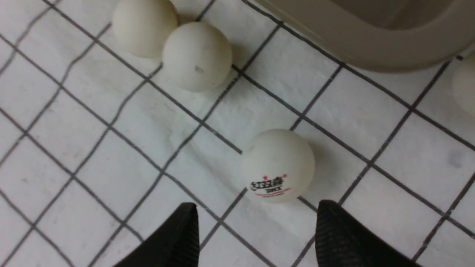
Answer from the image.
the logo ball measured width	0.04 m.
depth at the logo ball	0.16 m.
